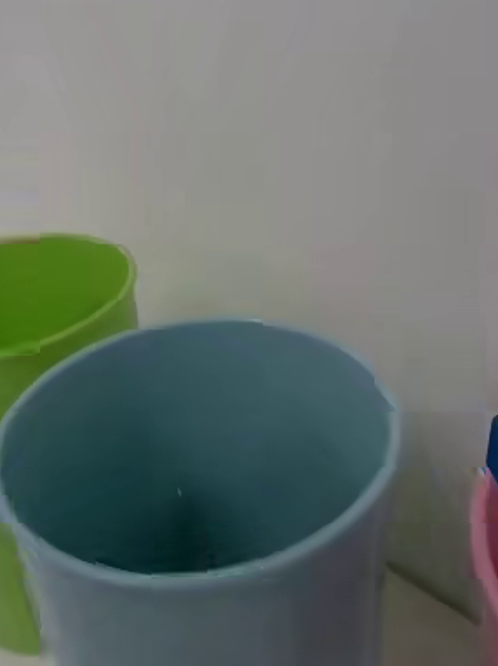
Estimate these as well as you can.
In camera coordinates, point <359, 591> has a depth of 25.9 cm.
Measured in 3D, the distance from point <359, 591> to point <275, 380> is 11.7 cm.
The image puts point <417, 537> at a depth of 47.2 cm.
The distance between the camera and point <493, 126> comes out to 30.8 cm.
Between point <493, 126> and point <115, 63>, the distance is 28.6 cm.
